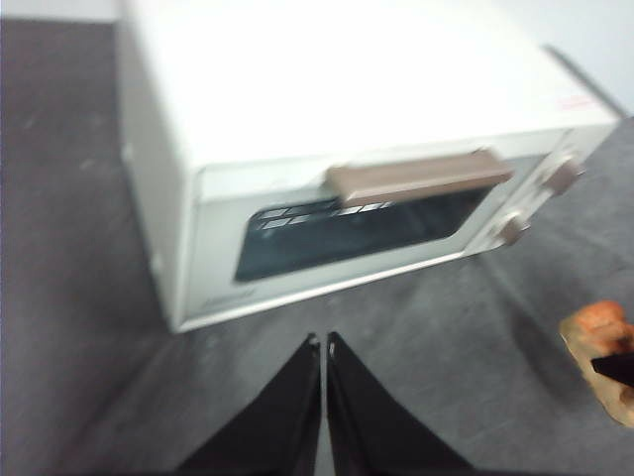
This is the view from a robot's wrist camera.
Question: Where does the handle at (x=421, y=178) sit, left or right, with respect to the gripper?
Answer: Right.

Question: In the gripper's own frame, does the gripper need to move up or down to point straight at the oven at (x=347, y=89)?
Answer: Up.

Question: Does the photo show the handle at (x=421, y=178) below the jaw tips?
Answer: No.

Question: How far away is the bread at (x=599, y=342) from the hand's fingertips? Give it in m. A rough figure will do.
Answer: 0.33m.

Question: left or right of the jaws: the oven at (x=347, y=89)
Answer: Right.

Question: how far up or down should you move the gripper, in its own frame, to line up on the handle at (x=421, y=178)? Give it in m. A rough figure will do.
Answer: 0.01m up.

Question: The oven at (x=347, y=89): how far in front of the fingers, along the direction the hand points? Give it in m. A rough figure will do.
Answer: 0.19m.

